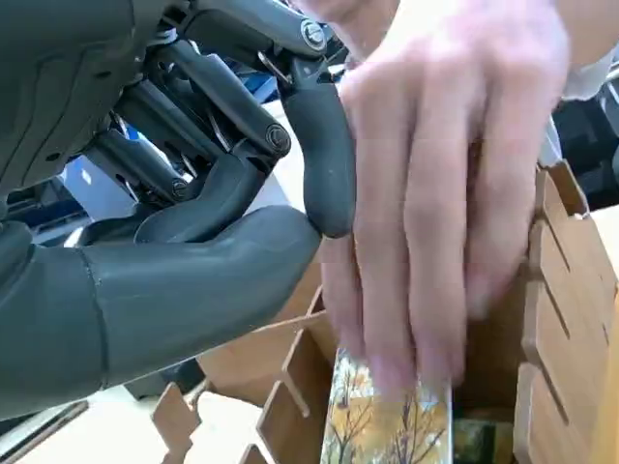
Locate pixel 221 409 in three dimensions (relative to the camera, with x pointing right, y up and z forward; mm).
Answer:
(-50, -100, 232)

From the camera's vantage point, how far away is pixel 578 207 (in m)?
0.165

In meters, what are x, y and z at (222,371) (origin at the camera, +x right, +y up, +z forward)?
(-0.049, -0.079, 0.232)

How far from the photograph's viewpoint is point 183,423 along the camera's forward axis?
23.8 cm

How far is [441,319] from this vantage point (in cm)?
12.9

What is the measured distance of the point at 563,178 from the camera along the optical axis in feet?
0.536

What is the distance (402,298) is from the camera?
138mm

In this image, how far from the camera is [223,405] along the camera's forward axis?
0.233 m

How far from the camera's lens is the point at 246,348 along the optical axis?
8.47 inches

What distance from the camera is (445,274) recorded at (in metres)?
0.128

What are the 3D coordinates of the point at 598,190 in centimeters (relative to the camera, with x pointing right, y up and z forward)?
(64.6, 9.2, 93.5)

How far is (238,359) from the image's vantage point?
0.727 ft
